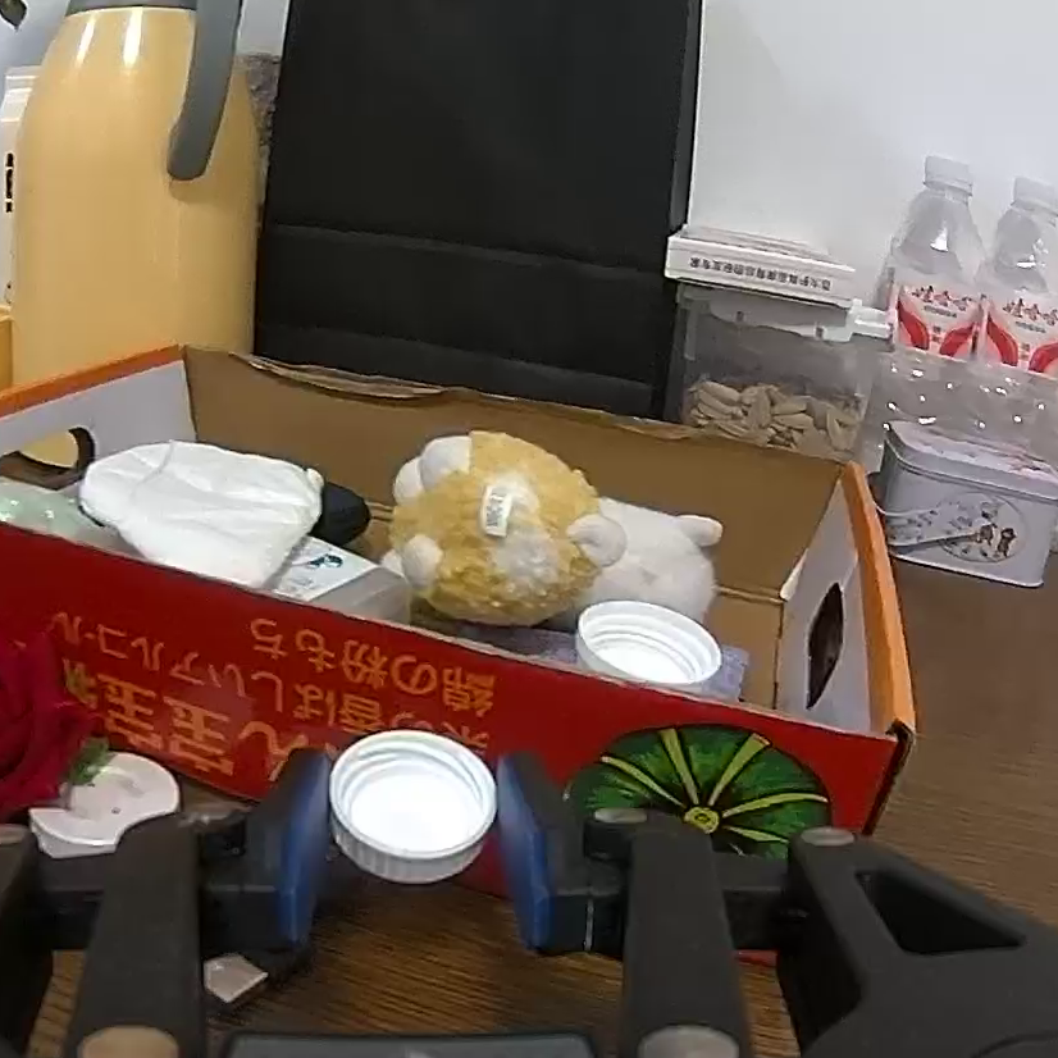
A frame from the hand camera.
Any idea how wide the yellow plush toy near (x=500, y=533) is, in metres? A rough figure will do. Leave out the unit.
0.06
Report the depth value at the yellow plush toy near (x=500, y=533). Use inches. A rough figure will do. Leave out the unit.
10
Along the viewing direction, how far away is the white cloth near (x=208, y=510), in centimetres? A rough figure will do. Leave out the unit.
29
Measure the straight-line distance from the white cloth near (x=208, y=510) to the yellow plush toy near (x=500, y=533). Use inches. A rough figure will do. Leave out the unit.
4
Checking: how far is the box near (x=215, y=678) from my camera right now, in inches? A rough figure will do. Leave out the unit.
9
